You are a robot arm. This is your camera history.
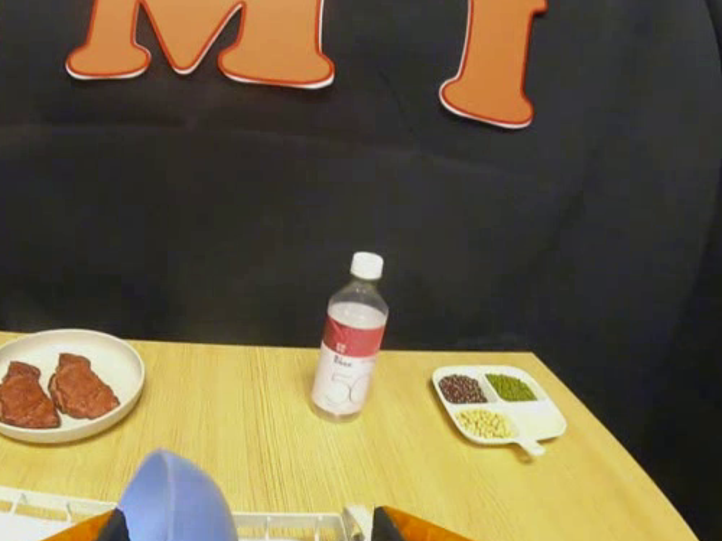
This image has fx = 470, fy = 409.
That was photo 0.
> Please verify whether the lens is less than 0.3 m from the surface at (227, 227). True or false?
false
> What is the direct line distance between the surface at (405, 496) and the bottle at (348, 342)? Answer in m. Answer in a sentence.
The bottle at (348, 342) lies at a distance from the surface at (405, 496) of about 0.172 m.
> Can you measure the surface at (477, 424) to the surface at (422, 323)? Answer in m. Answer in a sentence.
Measured point to point, the surface at (477, 424) and the surface at (422, 323) are 0.270 m apart.
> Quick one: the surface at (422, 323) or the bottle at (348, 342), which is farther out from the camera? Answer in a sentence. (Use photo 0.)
Of the bottle at (348, 342) and the surface at (422, 323), the more distant from the viewpoint is the surface at (422, 323).
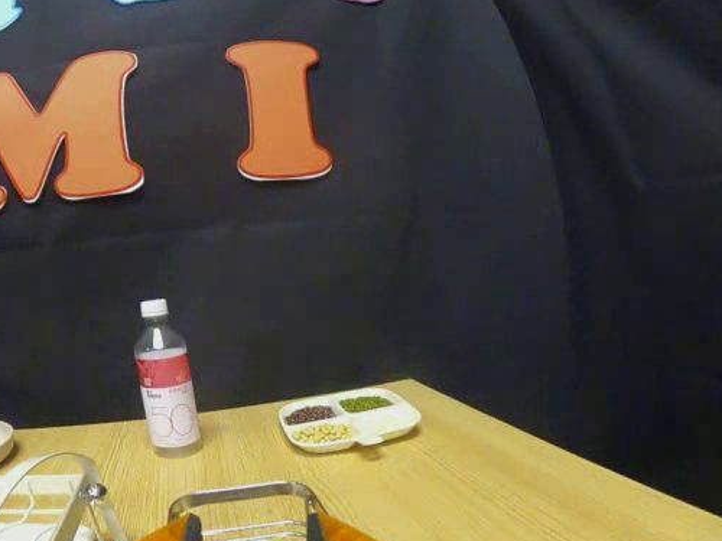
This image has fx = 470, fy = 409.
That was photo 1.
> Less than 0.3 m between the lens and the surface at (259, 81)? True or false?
false
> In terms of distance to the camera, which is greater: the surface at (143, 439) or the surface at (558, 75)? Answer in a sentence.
Between the surface at (143, 439) and the surface at (558, 75), the greater distance from the camera belongs to the surface at (558, 75).
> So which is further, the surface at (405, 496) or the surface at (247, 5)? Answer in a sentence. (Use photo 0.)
Between the surface at (405, 496) and the surface at (247, 5), the more distant from the lens is the surface at (247, 5).
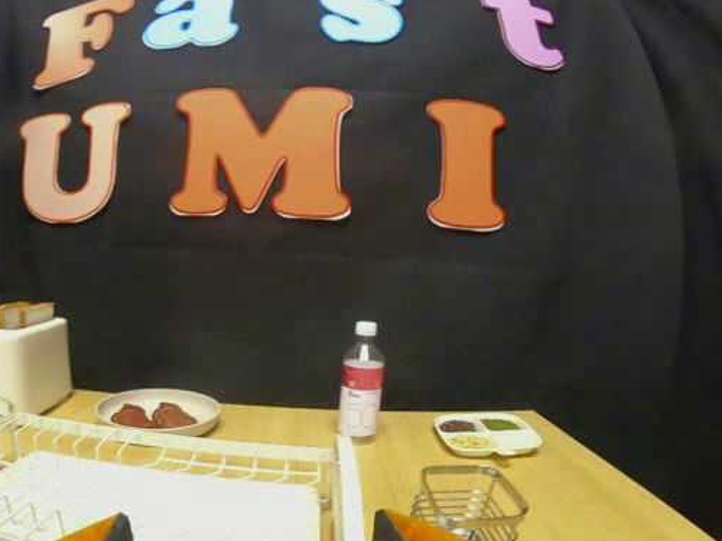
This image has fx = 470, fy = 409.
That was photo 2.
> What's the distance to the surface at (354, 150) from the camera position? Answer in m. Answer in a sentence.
The depth of the surface at (354, 150) is 0.891 m.
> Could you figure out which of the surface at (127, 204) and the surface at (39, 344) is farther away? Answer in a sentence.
Of the surface at (127, 204) and the surface at (39, 344), the more distant from the viewpoint is the surface at (127, 204).
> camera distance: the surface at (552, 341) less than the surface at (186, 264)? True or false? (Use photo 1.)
false
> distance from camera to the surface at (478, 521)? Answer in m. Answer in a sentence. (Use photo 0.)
The camera's distance to the surface at (478, 521) comes out to 0.345 m.
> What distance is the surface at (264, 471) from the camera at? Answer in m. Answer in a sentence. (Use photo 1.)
Seen from the camera, the surface at (264, 471) lies at a depth of 0.396 m.
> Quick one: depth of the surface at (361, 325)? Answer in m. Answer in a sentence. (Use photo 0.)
The surface at (361, 325) lies at roughly 0.439 m from the camera.
